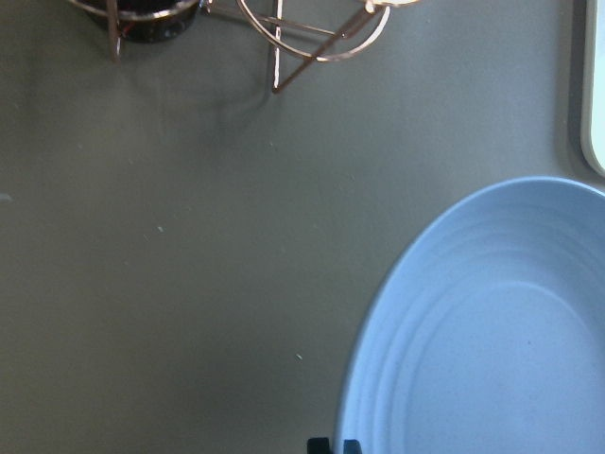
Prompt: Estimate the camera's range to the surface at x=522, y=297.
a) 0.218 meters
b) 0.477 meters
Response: a)

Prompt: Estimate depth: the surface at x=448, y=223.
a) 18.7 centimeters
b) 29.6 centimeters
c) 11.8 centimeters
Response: a)

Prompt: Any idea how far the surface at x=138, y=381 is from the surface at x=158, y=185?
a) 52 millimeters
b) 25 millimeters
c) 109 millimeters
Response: c)

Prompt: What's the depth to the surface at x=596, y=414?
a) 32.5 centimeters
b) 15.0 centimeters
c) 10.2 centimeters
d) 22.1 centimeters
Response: d)

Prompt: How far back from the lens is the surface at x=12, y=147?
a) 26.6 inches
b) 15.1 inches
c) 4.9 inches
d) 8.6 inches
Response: d)

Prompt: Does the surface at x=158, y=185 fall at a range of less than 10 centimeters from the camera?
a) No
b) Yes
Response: a)

